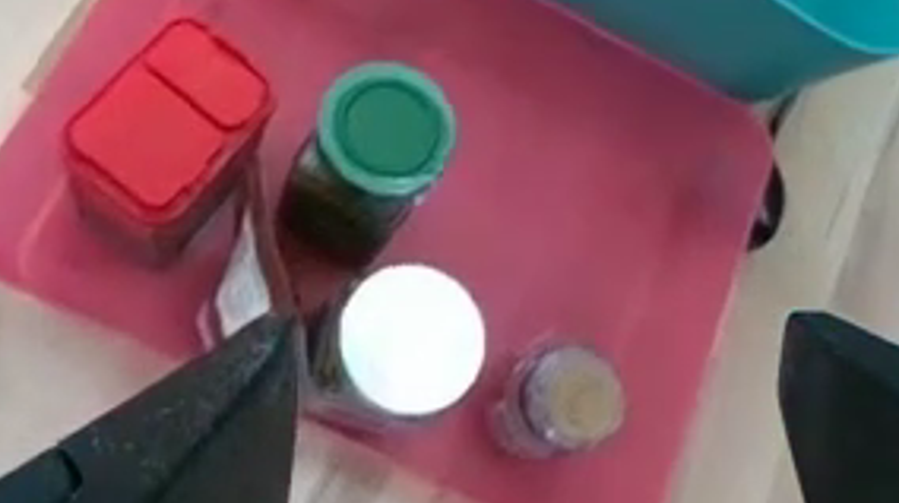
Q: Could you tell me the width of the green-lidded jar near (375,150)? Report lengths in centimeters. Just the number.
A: 3.8
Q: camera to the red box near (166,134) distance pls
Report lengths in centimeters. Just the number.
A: 32.8
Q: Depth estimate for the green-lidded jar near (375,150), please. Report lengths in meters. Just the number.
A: 0.318
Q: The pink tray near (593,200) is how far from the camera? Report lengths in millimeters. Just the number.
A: 454
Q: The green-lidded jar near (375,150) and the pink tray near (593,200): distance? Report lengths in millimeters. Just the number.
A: 161
